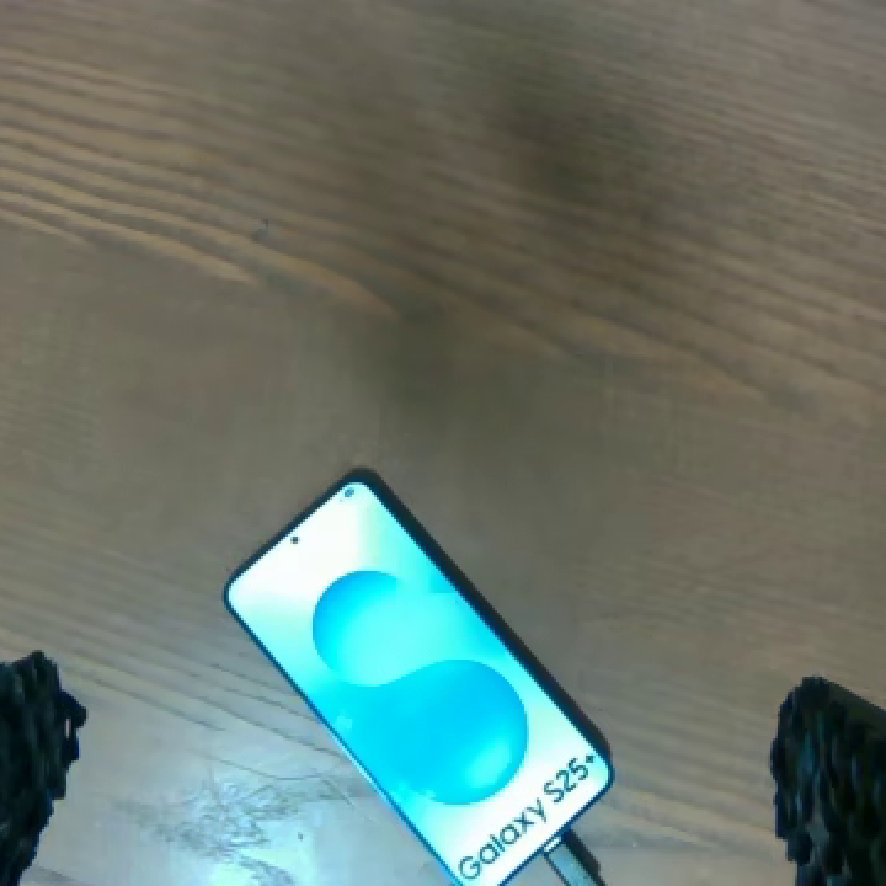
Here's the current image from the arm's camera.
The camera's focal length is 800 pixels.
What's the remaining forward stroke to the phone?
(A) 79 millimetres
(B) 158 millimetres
B
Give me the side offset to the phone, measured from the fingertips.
14 millimetres to the right
